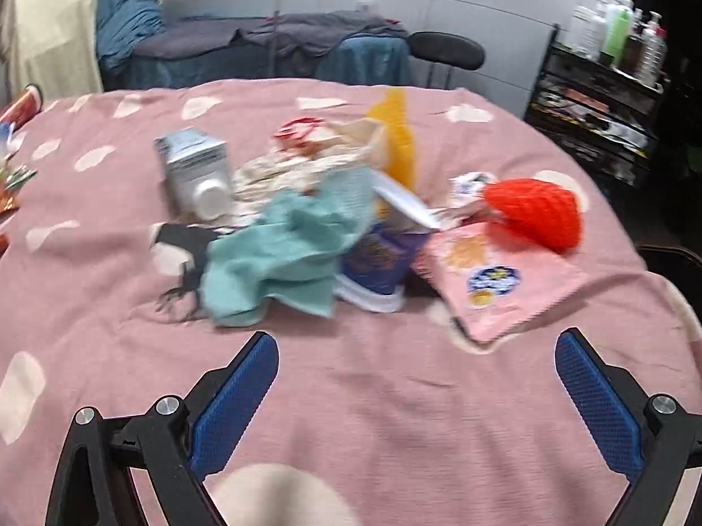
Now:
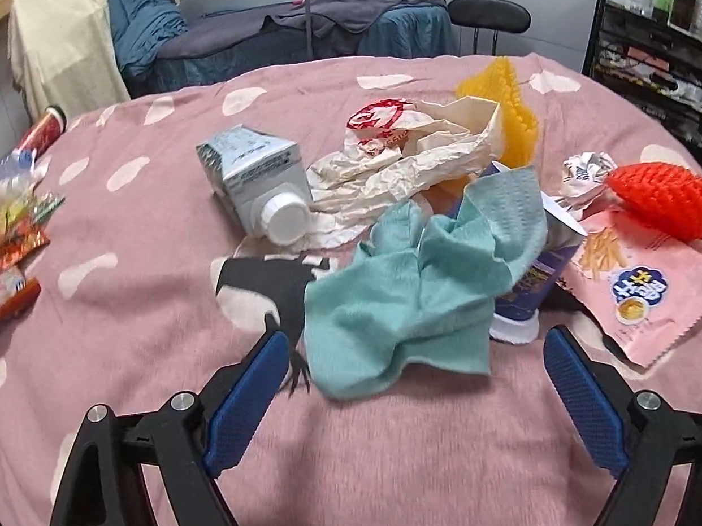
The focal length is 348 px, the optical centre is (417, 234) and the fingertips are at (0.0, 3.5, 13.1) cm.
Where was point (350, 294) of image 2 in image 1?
[240, 250]
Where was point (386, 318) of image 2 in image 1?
[259, 265]
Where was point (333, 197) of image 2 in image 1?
[250, 189]
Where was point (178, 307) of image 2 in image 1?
[121, 257]
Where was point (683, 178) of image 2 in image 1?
[546, 191]
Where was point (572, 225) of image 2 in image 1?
[420, 218]
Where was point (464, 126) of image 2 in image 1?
[358, 141]
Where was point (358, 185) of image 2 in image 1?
[269, 181]
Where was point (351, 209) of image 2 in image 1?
[261, 199]
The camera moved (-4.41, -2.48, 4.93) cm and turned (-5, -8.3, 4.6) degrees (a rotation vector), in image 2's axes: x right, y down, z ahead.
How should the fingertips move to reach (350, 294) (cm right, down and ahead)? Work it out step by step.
Same point in image 1: (240, 250)
Lens distortion: significant, but it mostly cancels in the depth
With the camera's turn undone = (240, 250) rotated by (5, 8.3, -4.6) degrees = (300, 231)
Shift in y = 231 - 294 = -63 px
Pixels from centre = 231 - 234 = -3 px
Depth = (focal length × move down - pixels from centre × move ahead) / shift = (348 × (-2.48) - (-3) × 4.93) / (-63) = (-863.04 - (-14.79)) / (-63) = -848.25 / (-63) = 13.5 cm
Right of the camera = (x - centre x) × depth / focal length = (350 - 417) × 13.5 / 348 = -2.6 cm
Down from the camera = (y - centre y) × depth / focal length = (294 - 234) × 13.5 / 348 = 2.3 cm
From the fingertips = (right, down, depth) - fingertips = (-2.6, 2.3, 13.5) - (0.0, 3.5, 13.1) = (-2.6, -1.2, 0.4) cm
Between the fingers? maybe
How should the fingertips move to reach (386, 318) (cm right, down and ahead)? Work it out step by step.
Same point in image 1: (259, 265)
Lens distortion: small
With the camera's turn undone = (259, 265) rotated by (5, 8.3, -4.6) degrees = (319, 244)
Shift in y = 244 - 318 = -74 px
Pixels from centre = 244 - 234 = 10 px
Depth = (focal length × move down - pixels from centre × move ahead) / shift = (348 × (-2.48) - 10 × 4.93) / (-74) = (-863.04 - 49.3) / (-74) = -912.34 / (-74) = 12.3 cm
Right of the camera = (x - centre x) × depth / focal length = (386 - 417) × 12.3 / 348 = -1.1 cm
Down from the camera = (y - centre y) × depth / focal length = (318 - 234) × 12.3 / 348 = 3.0 cm
From the fingertips = (right, down, depth) - fingertips = (-1.1, 3.0, 12.3) - (0.0, 3.5, 13.1) = (-1.1, -0.5, -0.8) cm
Between the fingers? yes
